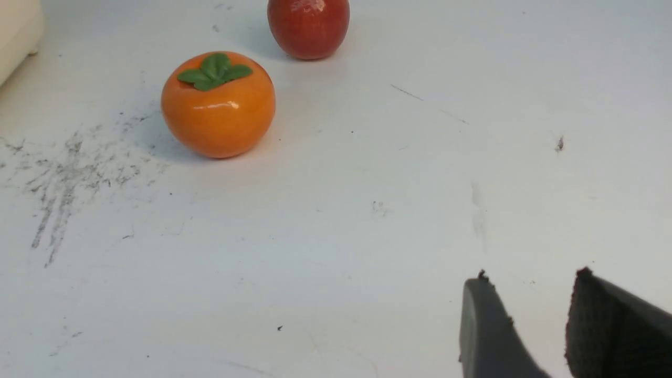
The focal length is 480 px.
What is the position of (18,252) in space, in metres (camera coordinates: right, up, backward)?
(-0.211, -0.035, -0.307)

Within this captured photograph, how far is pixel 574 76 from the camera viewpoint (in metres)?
0.44

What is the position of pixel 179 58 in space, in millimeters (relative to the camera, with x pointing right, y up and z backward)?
(-174, 145, -498)

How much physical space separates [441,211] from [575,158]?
0.385 ft

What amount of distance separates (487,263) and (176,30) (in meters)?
0.45

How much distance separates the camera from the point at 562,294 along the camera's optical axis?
26.7 centimetres

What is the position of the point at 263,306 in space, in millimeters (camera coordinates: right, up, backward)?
(-47, -61, -269)

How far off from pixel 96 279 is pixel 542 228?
27.7 cm

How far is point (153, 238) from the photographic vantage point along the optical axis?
0.31m

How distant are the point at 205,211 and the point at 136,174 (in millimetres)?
74

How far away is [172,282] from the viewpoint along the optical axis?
0.28 metres

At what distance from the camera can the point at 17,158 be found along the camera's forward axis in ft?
1.25

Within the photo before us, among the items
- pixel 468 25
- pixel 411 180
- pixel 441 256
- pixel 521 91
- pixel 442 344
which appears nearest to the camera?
pixel 442 344

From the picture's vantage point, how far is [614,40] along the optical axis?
0.49m

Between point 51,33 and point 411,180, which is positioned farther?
point 51,33

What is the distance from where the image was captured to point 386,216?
31.7 centimetres

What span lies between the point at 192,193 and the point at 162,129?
93 mm

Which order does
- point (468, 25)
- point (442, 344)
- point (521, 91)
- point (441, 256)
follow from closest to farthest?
1. point (442, 344)
2. point (441, 256)
3. point (521, 91)
4. point (468, 25)

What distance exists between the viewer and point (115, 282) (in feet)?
0.94

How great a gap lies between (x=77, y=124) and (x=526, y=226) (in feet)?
1.22

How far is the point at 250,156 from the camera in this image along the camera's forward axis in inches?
14.60

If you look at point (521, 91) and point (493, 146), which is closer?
point (493, 146)
